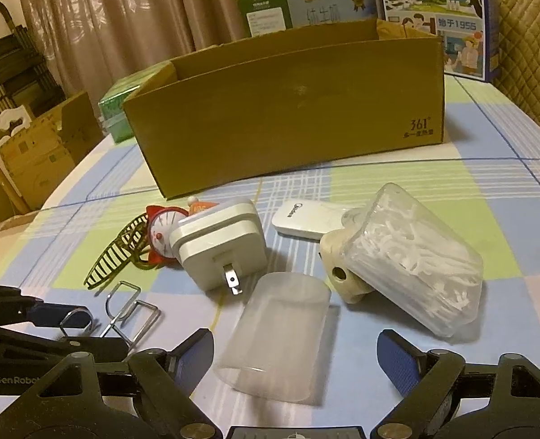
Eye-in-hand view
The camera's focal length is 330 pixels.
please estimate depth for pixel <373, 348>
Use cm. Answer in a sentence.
The camera is separated from pixel <373, 348> by 18.4 cm.
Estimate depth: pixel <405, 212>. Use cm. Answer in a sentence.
The camera sees pixel <405, 212> at a depth of 18.3 cm.
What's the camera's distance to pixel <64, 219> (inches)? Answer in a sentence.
The camera sees pixel <64, 219> at a depth of 17.2 in.
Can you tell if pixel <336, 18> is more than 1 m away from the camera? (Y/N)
N
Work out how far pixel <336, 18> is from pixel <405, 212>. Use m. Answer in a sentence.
The actual distance between pixel <336, 18> and pixel <405, 212> is close to 0.531 m.
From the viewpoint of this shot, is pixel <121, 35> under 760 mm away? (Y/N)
N
